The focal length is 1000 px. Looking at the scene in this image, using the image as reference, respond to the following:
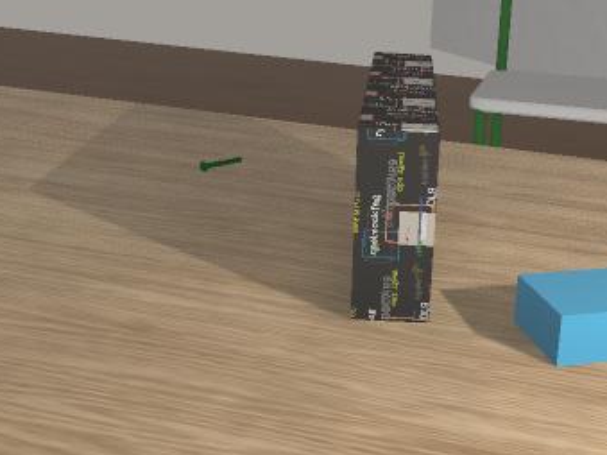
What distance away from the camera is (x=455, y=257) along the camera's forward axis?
0.546 meters

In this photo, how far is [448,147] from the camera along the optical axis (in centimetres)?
77.4

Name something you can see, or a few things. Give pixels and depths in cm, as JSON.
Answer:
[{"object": "box", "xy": [396, 190], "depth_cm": 44.3}]

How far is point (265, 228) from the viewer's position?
586 mm

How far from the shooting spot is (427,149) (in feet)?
1.429
